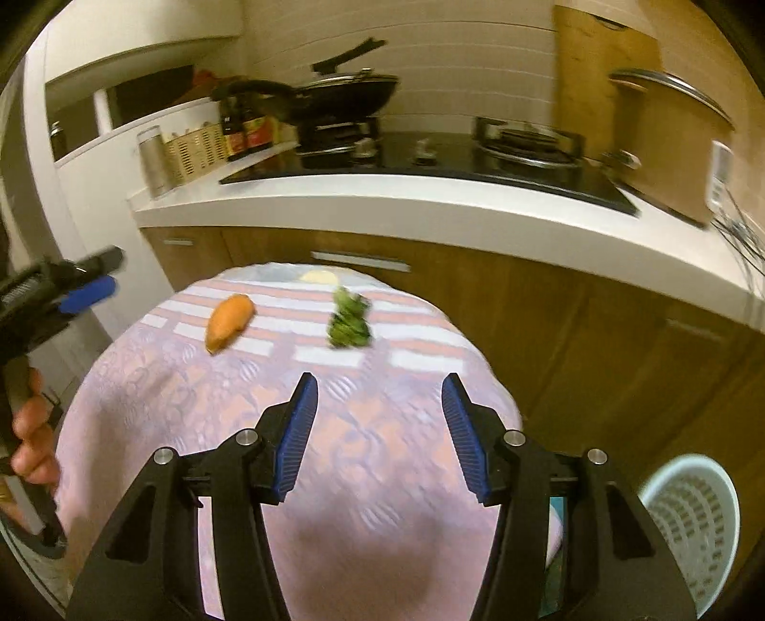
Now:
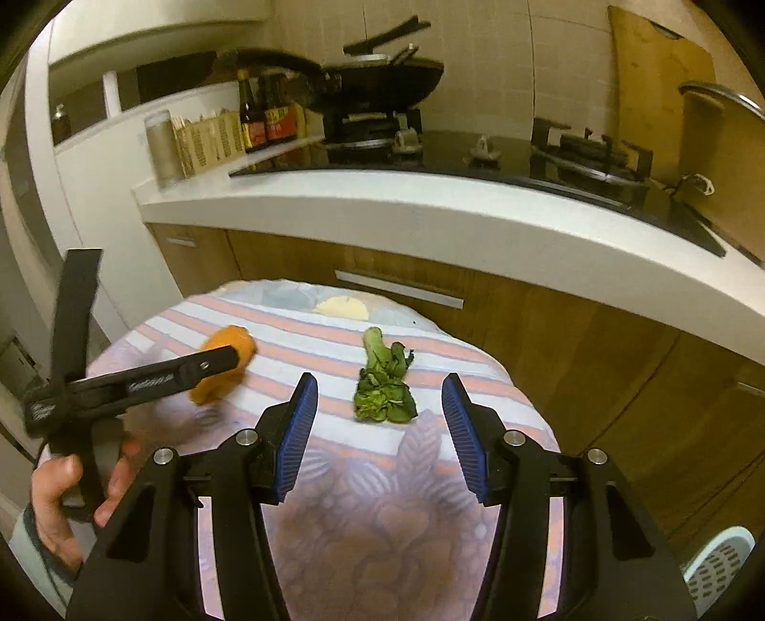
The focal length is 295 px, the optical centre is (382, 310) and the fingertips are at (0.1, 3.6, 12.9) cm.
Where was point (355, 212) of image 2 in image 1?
[324, 205]
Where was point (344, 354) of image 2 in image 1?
[323, 307]
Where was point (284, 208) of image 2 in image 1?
[265, 206]
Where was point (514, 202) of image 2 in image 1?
[457, 191]
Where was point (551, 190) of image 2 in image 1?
[488, 179]
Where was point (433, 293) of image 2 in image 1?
[387, 261]
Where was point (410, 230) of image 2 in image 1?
[371, 216]
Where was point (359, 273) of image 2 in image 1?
[329, 252]
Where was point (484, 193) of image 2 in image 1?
[432, 185]
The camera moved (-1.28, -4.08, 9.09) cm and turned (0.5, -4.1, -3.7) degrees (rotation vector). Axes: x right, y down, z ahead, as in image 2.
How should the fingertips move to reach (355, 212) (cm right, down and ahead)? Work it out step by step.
In image 1: (324, 205)
Lens distortion: small
Corrected for the turn = (324, 205) rotated by (-0.5, 4.1, 3.7) degrees = (352, 206)
Parallax in y = 206 - 212 = -6 px, too small to triangulate
Depth: about 25.3 cm
Right of the camera: about -2.4 cm
Down from the camera: about -8.8 cm
From the fingertips = (right, down, depth) - fingertips = (-2.4, -8.8, 25.3) - (0.1, 3.6, 12.9) = (-2.5, -12.4, 12.4) cm
If I closed now, would that point be between the fingertips? no
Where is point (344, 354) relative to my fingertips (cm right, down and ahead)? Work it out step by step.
In image 1: (323, 307)
Lens distortion: small
Corrected for the turn = (323, 307) rotated by (-0.5, 4.1, 3.7) degrees = (345, 307)
Parallax in y = 307 - 354 = -47 px
Pixels from centre = 307 - 310 = -3 px
Depth = (focal length * move down - pixels from centre * move ahead) / parallax = (295 * (-4.08) - (-3) * 9.09) / (-47) = (-1203.6 - (-27.27)) / (-47) = -1176.33 / (-47) = 25.0 cm
Right of the camera = (x - centre x) * depth / focal length = (344 - 382) * 25.0 / 295 = -3.2 cm
Down from the camera = (y - centre y) * depth / focal length = (354 - 310) * 25.0 / 295 = 3.7 cm
From the fingertips = (right, down, depth) - fingertips = (-3.2, 3.7, 25.0) - (0.1, 3.6, 12.9) = (-3.3, 0.1, 12.1) cm
If I closed now, would that point be between the fingertips? no
